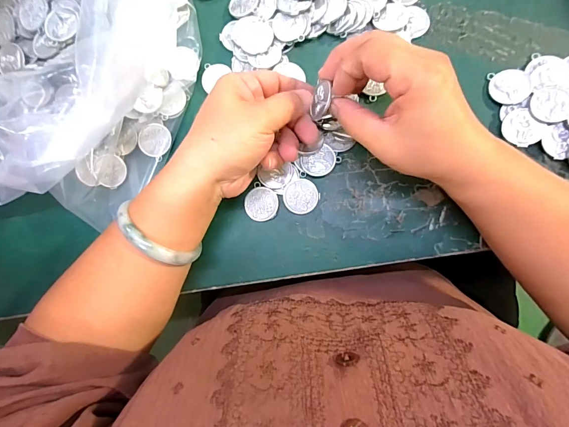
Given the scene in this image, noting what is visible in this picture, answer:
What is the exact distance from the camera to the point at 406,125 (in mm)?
215

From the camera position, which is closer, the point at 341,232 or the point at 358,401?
the point at 358,401

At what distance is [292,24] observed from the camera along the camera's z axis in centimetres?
29.3

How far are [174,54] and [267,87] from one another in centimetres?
11.1

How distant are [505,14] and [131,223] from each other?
0.346m

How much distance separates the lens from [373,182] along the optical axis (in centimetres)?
28.6

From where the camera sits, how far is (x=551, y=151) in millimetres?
275

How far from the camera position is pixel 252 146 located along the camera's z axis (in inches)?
8.69

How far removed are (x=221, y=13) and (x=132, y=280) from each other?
0.834ft

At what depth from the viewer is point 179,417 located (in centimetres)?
16.8

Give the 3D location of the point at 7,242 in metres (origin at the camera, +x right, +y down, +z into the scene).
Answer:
(-0.258, 0.027, 0.298)

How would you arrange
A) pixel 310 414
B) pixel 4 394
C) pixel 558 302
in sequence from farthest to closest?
pixel 558 302 → pixel 4 394 → pixel 310 414

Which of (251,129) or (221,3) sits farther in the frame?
(221,3)

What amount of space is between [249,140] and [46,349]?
18.7 centimetres

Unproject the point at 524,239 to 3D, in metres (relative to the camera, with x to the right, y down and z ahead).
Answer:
(0.160, 0.017, 0.235)

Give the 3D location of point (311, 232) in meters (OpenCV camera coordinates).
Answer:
(0.022, 0.016, 0.286)

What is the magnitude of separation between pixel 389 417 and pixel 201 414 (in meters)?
0.093

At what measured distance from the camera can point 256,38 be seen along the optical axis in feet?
0.964

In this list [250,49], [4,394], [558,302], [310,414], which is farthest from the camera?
[250,49]

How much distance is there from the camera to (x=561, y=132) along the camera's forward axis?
0.272 metres

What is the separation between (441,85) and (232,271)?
20.3cm

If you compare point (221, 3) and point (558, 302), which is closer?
point (558, 302)

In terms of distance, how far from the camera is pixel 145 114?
0.954 ft
